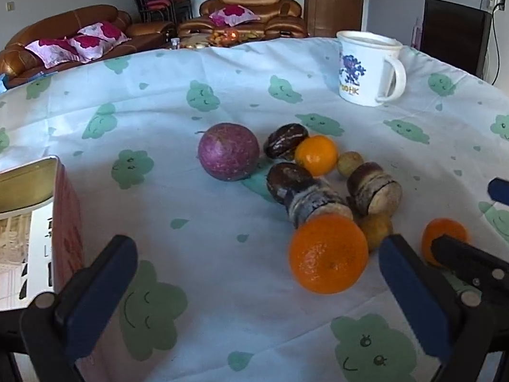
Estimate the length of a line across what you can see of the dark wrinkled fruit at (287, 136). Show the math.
Actual size ≈ 4.1 cm
Edge pixels: (272, 159), (297, 123)
Apparent size = √((297 - 272)² + (159 - 123)²) = 44 px
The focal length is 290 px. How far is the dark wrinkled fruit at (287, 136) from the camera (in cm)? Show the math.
Depth = focal length × actual size / apparent size = 290 × 4.1 / 44 = 27.0 cm
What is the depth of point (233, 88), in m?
0.42
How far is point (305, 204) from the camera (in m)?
0.18
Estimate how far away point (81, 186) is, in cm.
24.3
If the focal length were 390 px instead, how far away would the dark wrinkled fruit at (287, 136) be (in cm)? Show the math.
Depth = focal length × actual size / apparent size = 390 × 4.1 / 44 = 36.3 cm
